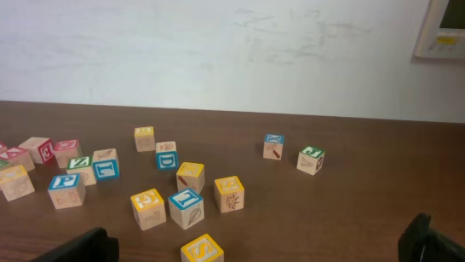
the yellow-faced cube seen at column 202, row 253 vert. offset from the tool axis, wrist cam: 12.8 cm down
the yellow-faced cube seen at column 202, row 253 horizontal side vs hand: left
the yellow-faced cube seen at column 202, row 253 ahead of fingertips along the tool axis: 12.0 cm
